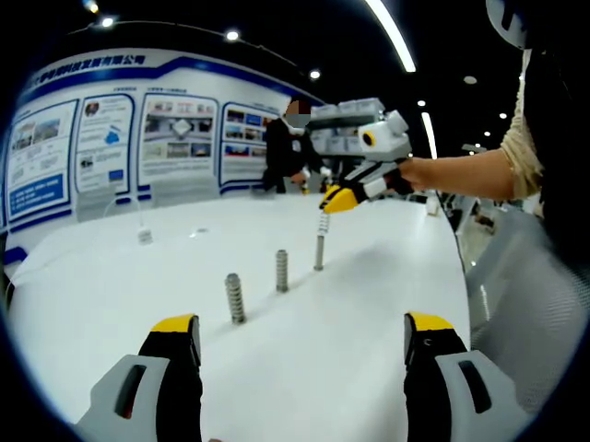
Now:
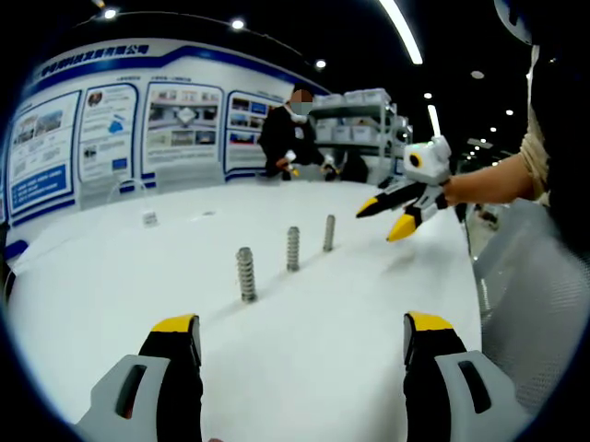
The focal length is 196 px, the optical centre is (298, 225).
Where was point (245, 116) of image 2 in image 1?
[240, 128]
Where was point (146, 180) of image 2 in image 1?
[142, 192]
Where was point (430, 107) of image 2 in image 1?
[423, 114]
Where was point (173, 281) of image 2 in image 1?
[168, 301]
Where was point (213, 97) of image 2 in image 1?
[208, 109]
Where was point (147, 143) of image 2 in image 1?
[143, 154]
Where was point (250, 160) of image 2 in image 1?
[245, 172]
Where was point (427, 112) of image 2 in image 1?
[421, 120]
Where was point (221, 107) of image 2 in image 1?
[216, 119]
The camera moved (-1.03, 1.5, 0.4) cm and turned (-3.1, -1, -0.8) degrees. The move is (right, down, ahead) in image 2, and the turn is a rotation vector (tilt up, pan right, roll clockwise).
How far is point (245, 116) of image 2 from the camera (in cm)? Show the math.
In image 1: (240, 128)
Lens distortion: too large to triangulate
Depth ≈ 214.5 cm
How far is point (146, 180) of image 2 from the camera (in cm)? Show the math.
In image 1: (142, 192)
Lens distortion: too large to triangulate
Depth ≈ 151.3 cm
